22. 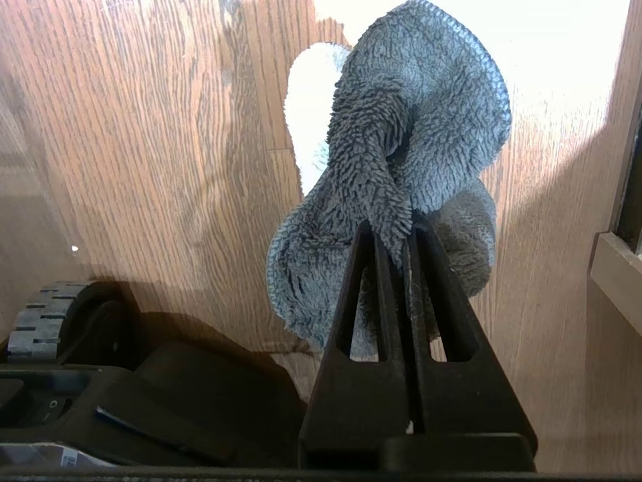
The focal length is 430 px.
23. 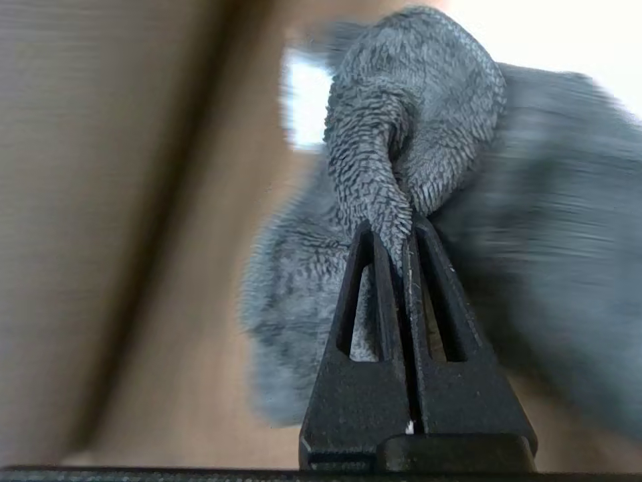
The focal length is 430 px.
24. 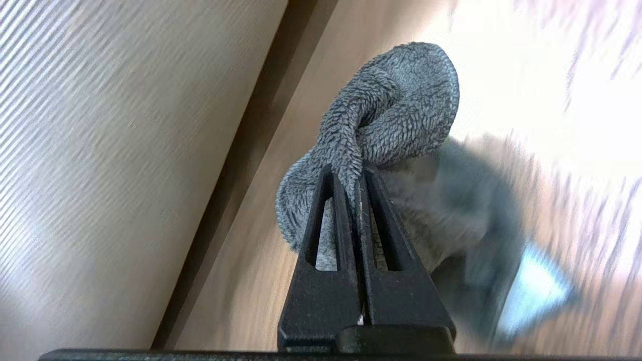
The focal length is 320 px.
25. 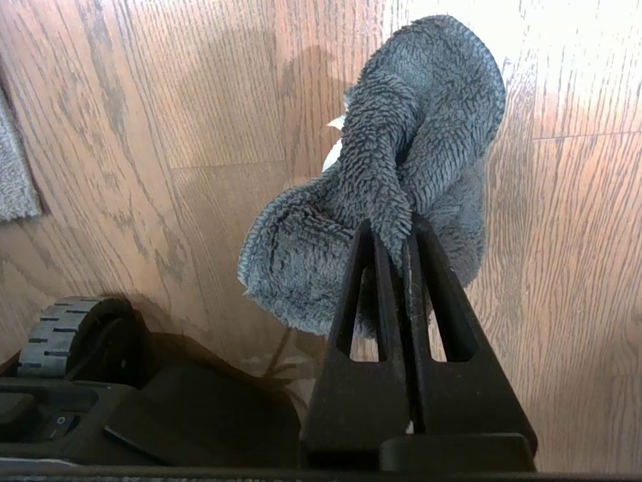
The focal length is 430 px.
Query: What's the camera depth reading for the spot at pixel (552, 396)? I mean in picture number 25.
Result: 0.524 meters.
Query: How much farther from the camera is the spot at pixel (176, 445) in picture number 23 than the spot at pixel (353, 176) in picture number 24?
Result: 0.155 meters.
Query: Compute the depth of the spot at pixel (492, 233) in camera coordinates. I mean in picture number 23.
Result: 0.125 meters.
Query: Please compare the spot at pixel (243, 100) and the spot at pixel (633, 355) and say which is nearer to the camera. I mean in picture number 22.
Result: The spot at pixel (243, 100).
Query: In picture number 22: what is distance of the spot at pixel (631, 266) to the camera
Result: 0.395 meters.
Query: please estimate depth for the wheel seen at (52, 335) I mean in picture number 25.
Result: 0.446 meters.
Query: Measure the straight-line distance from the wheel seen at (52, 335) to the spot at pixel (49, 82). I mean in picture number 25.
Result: 0.248 meters.
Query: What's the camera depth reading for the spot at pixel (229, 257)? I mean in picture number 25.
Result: 0.498 meters.
